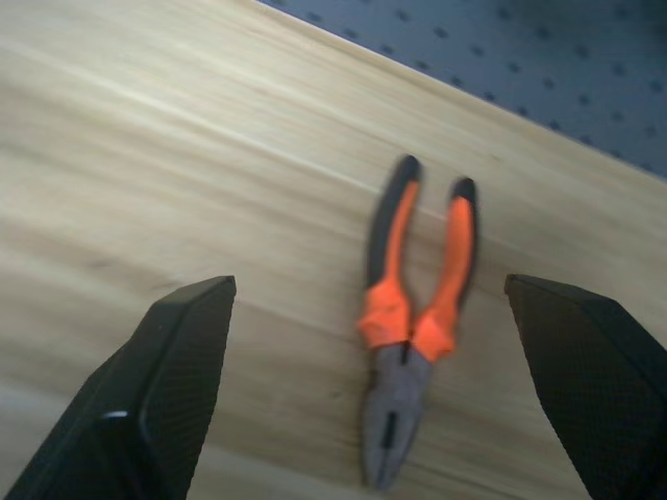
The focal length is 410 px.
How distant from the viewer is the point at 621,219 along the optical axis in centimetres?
22.6

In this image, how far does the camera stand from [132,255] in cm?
16.0

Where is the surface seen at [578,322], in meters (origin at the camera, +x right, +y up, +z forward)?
(0.046, -0.014, 0.075)

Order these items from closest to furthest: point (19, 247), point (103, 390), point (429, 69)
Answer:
point (103, 390) → point (19, 247) → point (429, 69)

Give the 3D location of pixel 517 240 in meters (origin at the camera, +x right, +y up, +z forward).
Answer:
(0.094, 0.004, 0.205)

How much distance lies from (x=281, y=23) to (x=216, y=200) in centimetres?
10.7

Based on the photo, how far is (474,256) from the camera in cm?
18.8

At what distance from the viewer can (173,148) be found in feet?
0.583

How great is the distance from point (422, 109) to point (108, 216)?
0.162 meters

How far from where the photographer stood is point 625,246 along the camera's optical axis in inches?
8.73

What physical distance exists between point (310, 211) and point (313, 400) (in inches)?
3.16

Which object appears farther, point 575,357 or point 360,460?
point 360,460

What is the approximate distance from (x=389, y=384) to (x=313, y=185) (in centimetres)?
9.3

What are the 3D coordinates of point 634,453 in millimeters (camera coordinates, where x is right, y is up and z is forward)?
(47, -32, 62)

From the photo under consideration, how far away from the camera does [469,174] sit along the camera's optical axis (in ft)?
0.697

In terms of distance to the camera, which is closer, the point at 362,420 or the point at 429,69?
the point at 362,420

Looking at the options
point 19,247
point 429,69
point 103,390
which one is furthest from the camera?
point 429,69

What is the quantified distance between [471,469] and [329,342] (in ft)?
0.249

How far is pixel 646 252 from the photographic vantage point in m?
0.224

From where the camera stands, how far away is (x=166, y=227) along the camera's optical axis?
0.545 ft

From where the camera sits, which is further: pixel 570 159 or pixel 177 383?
pixel 570 159

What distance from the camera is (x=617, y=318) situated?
7.2cm
